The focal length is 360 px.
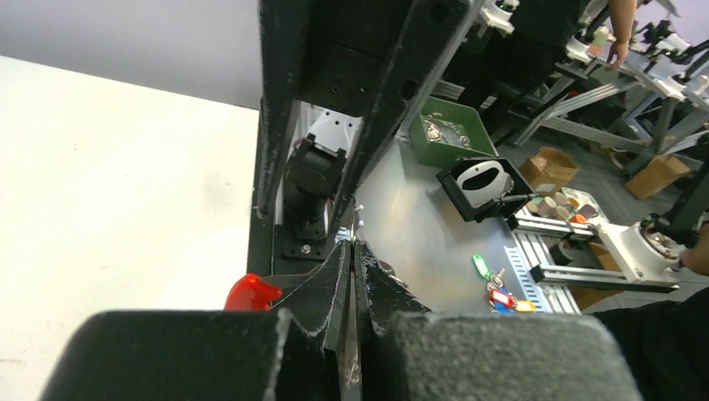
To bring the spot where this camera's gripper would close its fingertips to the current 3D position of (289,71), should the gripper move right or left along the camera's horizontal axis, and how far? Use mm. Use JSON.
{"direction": "left", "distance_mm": 29}

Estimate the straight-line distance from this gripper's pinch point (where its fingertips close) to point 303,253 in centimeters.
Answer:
41.3

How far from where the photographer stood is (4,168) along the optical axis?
0.47 m

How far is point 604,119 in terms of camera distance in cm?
332.5

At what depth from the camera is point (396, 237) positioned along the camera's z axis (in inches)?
25.72

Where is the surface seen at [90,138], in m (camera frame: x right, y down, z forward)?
(-0.413, -0.101, 0.551)

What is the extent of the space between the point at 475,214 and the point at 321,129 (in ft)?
1.23

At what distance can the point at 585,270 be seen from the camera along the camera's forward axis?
76.0cm

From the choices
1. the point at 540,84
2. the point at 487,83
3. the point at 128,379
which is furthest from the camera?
the point at 487,83

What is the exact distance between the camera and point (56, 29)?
618 millimetres

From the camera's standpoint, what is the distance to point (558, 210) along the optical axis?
2.39m

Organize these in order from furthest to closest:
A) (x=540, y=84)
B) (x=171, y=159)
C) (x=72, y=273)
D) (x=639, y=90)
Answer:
(x=639, y=90) → (x=540, y=84) → (x=171, y=159) → (x=72, y=273)

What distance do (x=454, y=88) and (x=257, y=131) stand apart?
188.5cm

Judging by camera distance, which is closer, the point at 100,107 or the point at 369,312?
the point at 369,312

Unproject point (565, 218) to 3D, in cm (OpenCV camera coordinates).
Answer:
(133.5, 9.3, 233.1)

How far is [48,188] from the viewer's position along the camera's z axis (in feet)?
1.56

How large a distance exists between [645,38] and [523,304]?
3164mm

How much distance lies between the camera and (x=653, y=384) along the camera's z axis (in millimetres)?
776

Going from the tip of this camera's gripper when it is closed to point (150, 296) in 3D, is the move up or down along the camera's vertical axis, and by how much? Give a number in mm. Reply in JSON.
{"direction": "down", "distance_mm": 94}

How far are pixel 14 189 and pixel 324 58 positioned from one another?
20.08 inches

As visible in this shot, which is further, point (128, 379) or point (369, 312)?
point (369, 312)

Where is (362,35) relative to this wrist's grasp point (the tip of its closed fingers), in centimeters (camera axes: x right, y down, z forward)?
(0.3, -9.8, 2.2)

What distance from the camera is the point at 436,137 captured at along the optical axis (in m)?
0.90

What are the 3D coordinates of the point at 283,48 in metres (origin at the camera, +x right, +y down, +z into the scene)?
(-0.033, -0.067, 0.154)

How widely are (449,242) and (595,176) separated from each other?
3.21 m

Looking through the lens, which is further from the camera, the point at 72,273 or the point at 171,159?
the point at 171,159

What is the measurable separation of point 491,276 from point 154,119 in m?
0.67
